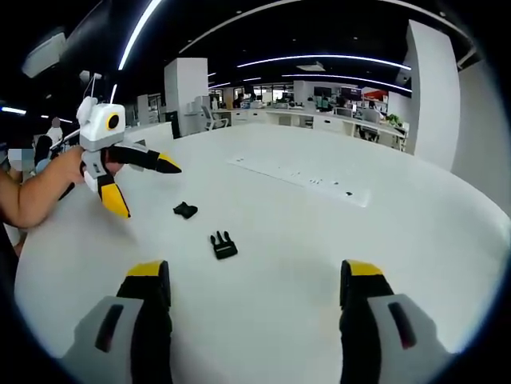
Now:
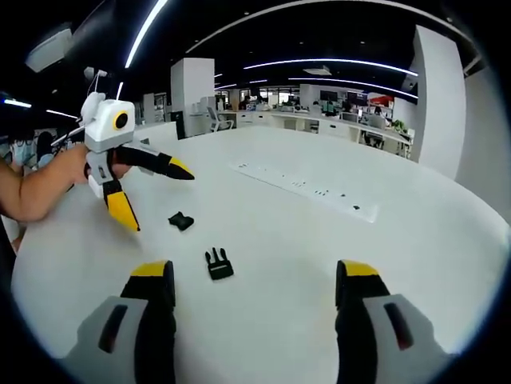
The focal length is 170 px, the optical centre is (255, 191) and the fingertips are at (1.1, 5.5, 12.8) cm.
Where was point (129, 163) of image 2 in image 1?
[121, 161]
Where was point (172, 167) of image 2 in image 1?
[163, 163]
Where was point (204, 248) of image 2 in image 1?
[209, 232]
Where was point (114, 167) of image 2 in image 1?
[107, 165]
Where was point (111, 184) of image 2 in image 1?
[105, 177]
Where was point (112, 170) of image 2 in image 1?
[106, 167]
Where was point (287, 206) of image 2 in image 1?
[283, 193]
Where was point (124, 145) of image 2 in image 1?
[115, 144]
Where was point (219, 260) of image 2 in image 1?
[223, 241]
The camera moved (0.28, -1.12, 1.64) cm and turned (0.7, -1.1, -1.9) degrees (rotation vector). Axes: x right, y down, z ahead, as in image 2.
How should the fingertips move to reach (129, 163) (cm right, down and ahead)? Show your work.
Match in image 1: (121, 161)
Lens distortion: too large to triangulate
Depth by eye ≈ 19.9 cm
Right of the camera ≈ -18.6 cm
Down from the camera ≈ -4.1 cm
Offset = (right, down, depth) − fingertips = (-18.6, -4.1, 19.9) − (1.1, 5.5, 12.8) = (-19.7, -9.6, 7.1) cm
If I closed now, would that point be between the fingertips? no
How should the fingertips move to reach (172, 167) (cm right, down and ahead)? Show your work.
Match in image 1: (163, 163)
Lens distortion: too large to triangulate
Depth by eye ≈ 23.8 cm
Right of the camera ≈ -12.7 cm
Down from the camera ≈ -3.7 cm
Offset = (right, down, depth) − fingertips = (-12.7, -3.7, 23.8) − (1.1, 5.5, 12.8) = (-13.8, -9.2, 11.0) cm
If I closed now, would that point be between the fingertips? no
